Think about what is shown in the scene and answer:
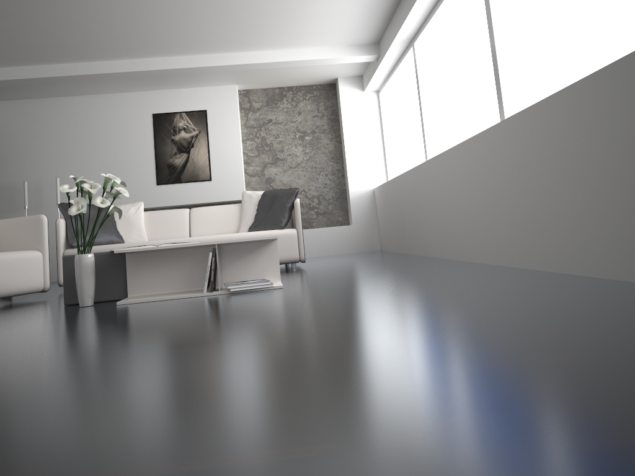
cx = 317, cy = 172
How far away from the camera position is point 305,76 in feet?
25.0

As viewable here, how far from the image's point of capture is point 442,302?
6.85 feet

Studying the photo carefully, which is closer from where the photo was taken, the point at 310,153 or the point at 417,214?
the point at 417,214

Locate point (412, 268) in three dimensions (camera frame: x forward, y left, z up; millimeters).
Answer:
(3863, -673, -681)

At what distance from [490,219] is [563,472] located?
119 inches

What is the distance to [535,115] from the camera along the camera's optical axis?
2.84 metres

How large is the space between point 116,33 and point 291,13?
1.79 meters

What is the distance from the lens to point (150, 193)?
745cm

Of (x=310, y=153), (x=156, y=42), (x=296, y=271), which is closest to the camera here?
(x=296, y=271)

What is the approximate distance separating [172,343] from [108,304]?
1782 millimetres

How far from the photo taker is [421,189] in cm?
516

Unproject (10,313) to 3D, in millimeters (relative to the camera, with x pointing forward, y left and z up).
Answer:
(3283, 1847, -847)

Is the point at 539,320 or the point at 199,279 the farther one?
the point at 199,279

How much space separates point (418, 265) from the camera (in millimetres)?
4114

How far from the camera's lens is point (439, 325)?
5.29ft

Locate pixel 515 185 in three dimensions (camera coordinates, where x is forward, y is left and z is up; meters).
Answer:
(3.15, -1.14, -0.07)

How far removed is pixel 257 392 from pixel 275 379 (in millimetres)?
97

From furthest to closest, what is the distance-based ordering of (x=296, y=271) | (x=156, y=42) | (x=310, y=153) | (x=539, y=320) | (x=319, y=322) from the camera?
(x=310, y=153)
(x=156, y=42)
(x=296, y=271)
(x=319, y=322)
(x=539, y=320)

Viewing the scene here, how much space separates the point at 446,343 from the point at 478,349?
0.38 feet

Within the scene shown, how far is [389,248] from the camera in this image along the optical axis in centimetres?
695

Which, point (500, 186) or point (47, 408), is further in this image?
point (500, 186)

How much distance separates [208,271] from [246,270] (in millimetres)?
356

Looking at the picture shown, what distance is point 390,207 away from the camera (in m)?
6.63
